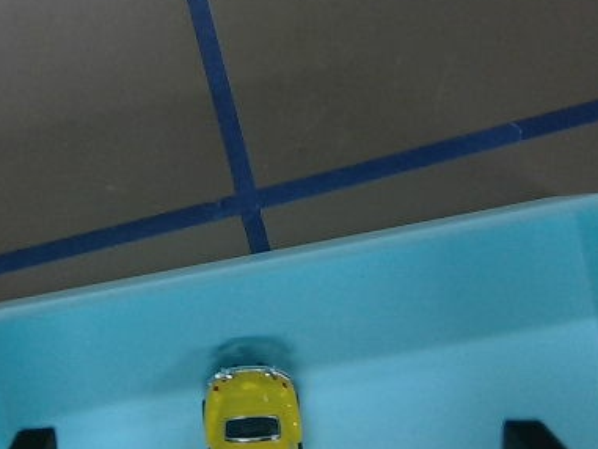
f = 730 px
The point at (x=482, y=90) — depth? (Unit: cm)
Roughly 36.5 cm.
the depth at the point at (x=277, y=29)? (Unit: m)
The depth is 0.360 m.
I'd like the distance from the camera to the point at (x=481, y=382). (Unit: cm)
It's 37.6 cm away.
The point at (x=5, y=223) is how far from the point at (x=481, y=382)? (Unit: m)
approx 0.253 m
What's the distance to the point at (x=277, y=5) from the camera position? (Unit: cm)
I'd say 35.9 cm.
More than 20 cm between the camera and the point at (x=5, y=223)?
Yes
